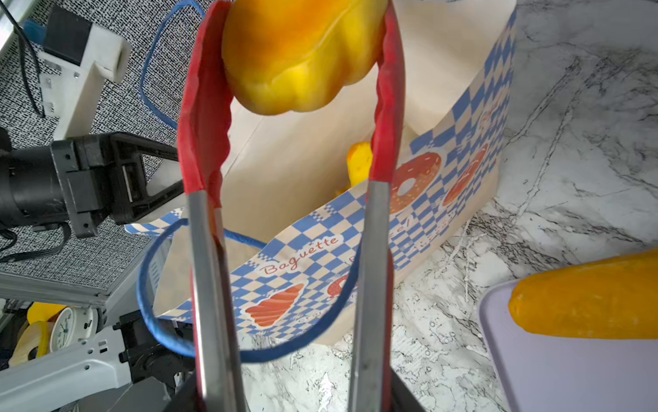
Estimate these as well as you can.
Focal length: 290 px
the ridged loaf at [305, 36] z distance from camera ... 9.7cm
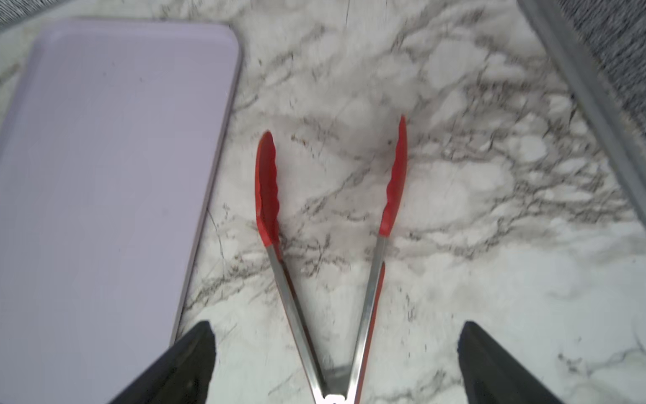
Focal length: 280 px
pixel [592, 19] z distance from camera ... 24.6cm
